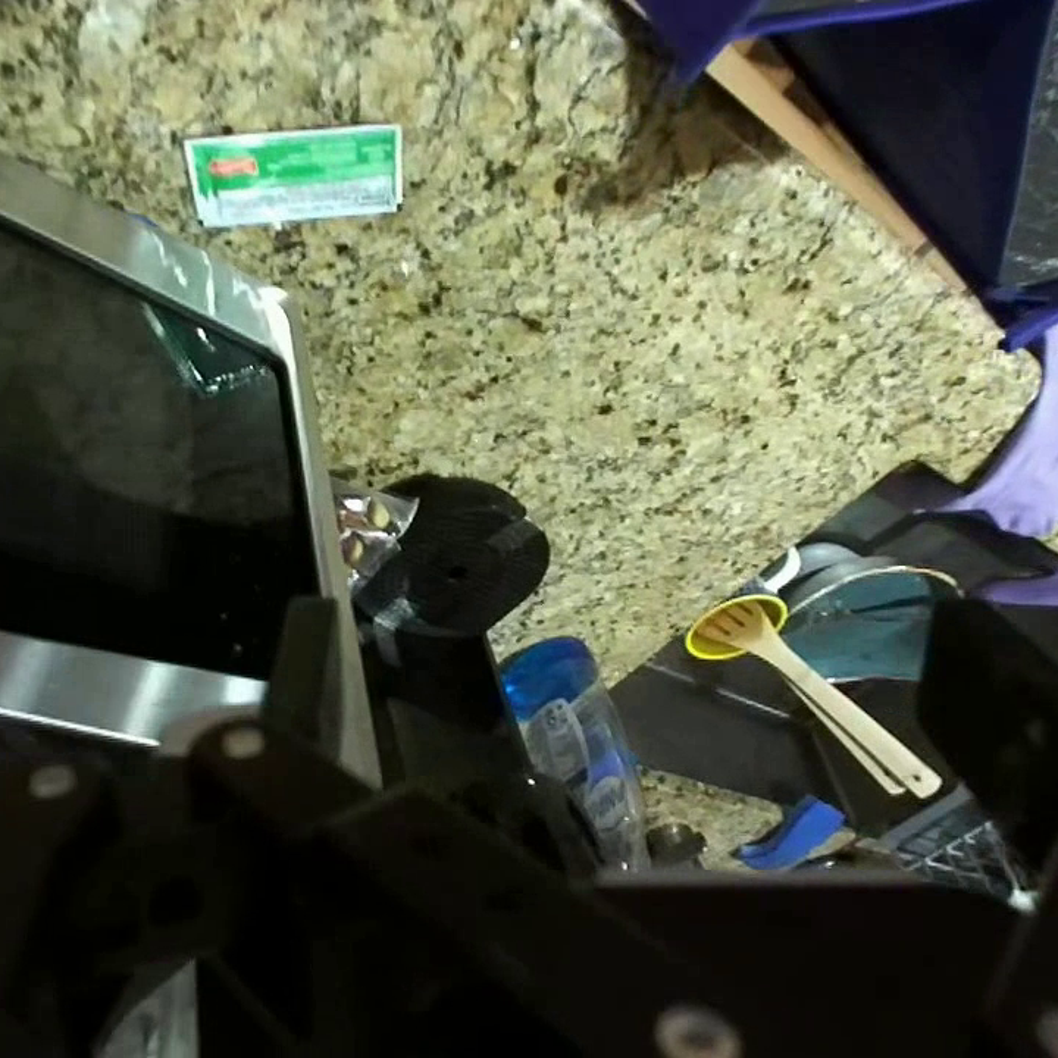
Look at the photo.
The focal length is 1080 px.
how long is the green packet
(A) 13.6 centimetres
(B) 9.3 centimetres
(B)
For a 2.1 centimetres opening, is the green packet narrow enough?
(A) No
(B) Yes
(A)
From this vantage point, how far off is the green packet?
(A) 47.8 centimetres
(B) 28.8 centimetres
(A)
